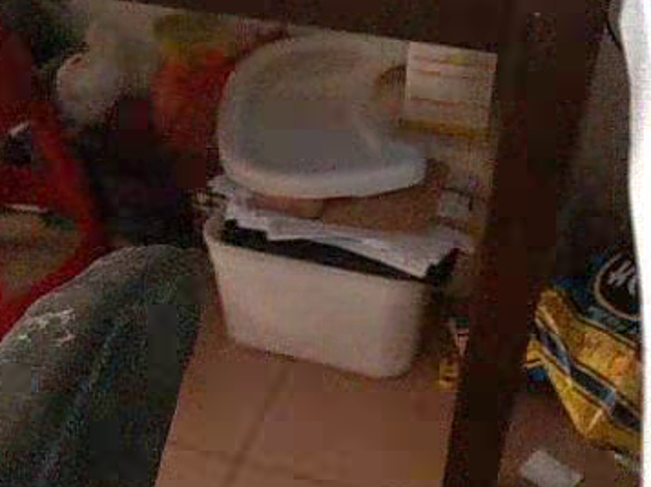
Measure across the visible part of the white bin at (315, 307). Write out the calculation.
True span: about 29.0 cm
Endpoints: (218, 276), (417, 341)
Span in the image = sqrt((417 - 218)^2 + (341 - 276)^2) = 209 px
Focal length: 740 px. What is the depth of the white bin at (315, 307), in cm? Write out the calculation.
Depth = focal length * true span / span in the image = 740 * 29.0 / 209 = 102.7 cm
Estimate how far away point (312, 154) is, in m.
1.013
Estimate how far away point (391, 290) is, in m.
0.940
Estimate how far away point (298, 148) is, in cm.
102.6
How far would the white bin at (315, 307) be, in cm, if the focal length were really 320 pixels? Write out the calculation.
Depth = focal length * true span / span in the image = 320 * 29.0 / 209 = 44.4 cm
